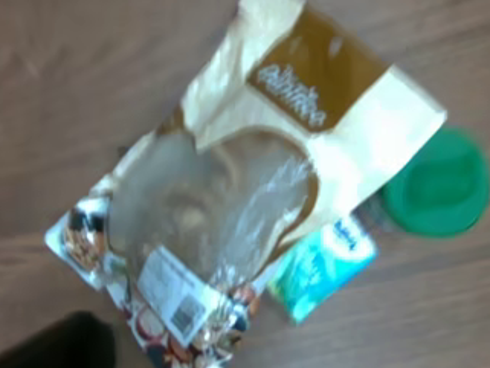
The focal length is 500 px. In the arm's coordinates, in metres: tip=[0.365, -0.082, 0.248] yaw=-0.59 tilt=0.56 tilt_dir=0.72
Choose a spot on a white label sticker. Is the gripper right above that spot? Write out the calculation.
White label sticker: pixel (183, 300)
Where the gripper would land: (253, 252)
Offset right in the picture ≈ -0.038 m
Offset up in the picture ≈ -0.027 m
Picture right, in the arm's axes = (cos(yaw), sin(yaw)) = (cos(-0.59), sin(-0.59)) = (0.831, -0.556)
Picture up, in the arm's axes = (-sin(yaw), cos(yaw)) = (0.556, 0.831)
Move = offset right × picture right + offset up × picture up = -0.038 × (0.831, -0.556) + (-0.027) × (0.556, 0.831) = (-0.047, -0.001) m
New position = tip + move = (0.365, -0.082) + (-0.047, -0.001) = (0.318, -0.083) m
Length of the move = √((-0.047)² + (-0.001)²) = 0.047 m
Lined up (within 0.02 m)? 0.047 ≥ 0.02, so no
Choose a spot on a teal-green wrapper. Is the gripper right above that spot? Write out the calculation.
Teal-green wrapper: pixel (333, 254)
Where the gripper would land: (253, 252)
Offset right in the picture ≈ 0.054 m
Offset up in the picture ≈ -0.003 m
Picture right, in the arm's axes = (cos(yaw), sin(yaw)) = (cos(-0.59), sin(-0.59)) = (0.831, -0.556)
Picture up, in the arm's axes = (-sin(yaw), cos(yaw)) = (0.556, 0.831)
Move = offset right × picture right + offset up × picture up = 0.054 × (0.831, -0.556) + (-0.003) × (0.556, 0.831) = (0.043, -0.033) m
New position = tip + move = (0.365, -0.082) + (0.043, -0.033) = (0.408, -0.115) m
Length of the move = √(0.043² + (-0.033)²) = 0.054 m
Lined up (within 0.02 m)? 0.054 ≥ 0.02, so no
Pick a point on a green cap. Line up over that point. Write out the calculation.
Green cap: pixel (435, 194)
Where the gripper would land: (253, 252)
Offset right in the picture ≈ 0.101 m
Offset up in the picture ≈ 0.034 m
Picture right, in the arm's axes = (cos(yaw), sin(yaw)) = (cos(-0.59), sin(-0.59)) = (0.831, -0.556)
Picture up, in the arm's axes = (-sin(yaw), cos(yaw)) = (0.556, 0.831)
Move = offset right × picture right + offset up × picture up = 0.101 × (0.831, -0.556) + 0.034 × (0.556, 0.831) = (0.103, -0.028) m
New position = tip + move = (0.365, -0.082) + (0.103, -0.028) = (0.468, -0.110) m
Length of the move = √(0.103² + (-0.028)²) = 0.107 m
Lined up before moving (within 0.02 m)? 0.107 ≥ 0.02, so no
